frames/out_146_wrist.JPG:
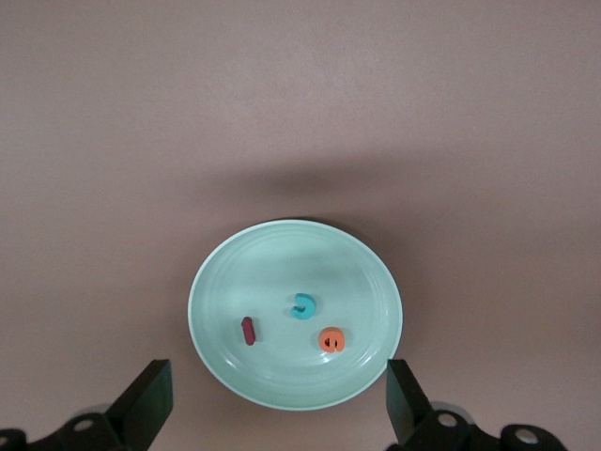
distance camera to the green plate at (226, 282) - 0.346 m
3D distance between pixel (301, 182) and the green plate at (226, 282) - 0.118 m
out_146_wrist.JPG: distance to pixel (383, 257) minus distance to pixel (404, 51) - 0.049 m
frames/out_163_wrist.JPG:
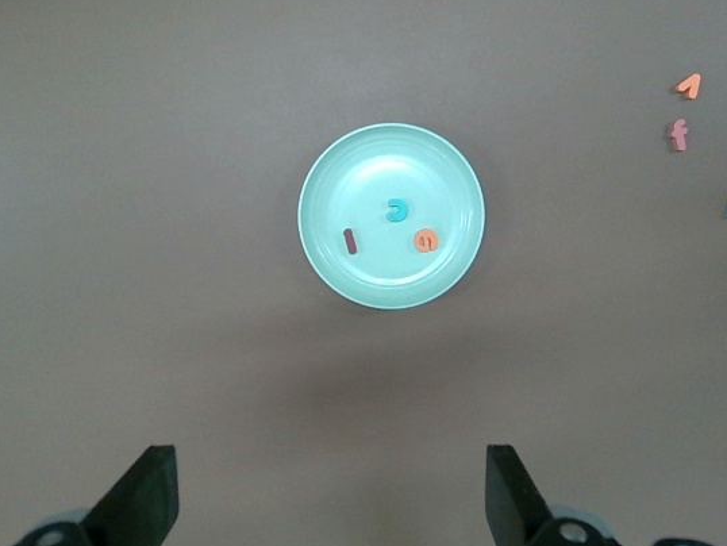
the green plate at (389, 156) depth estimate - 0.562 m
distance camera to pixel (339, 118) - 0.559 m
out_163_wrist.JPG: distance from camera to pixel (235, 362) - 0.606 m
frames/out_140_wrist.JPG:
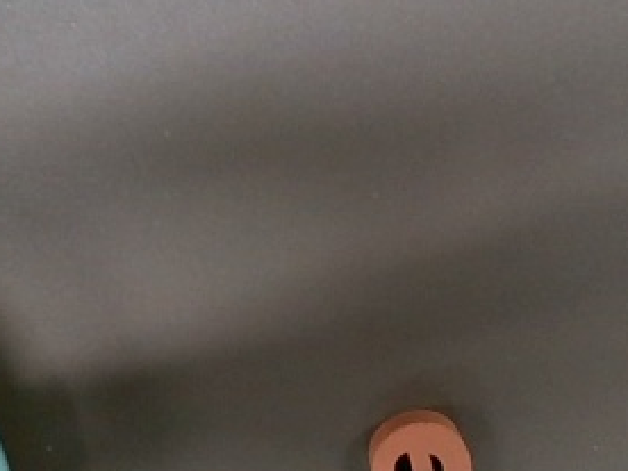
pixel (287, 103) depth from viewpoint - 0.211 m
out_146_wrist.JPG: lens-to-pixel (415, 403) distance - 0.115 m
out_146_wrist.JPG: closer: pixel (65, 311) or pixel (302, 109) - Pixel (302, 109)
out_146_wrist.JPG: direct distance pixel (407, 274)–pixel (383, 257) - 0.029 m
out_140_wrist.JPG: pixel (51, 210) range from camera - 0.211 m
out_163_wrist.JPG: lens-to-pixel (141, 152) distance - 0.564 m
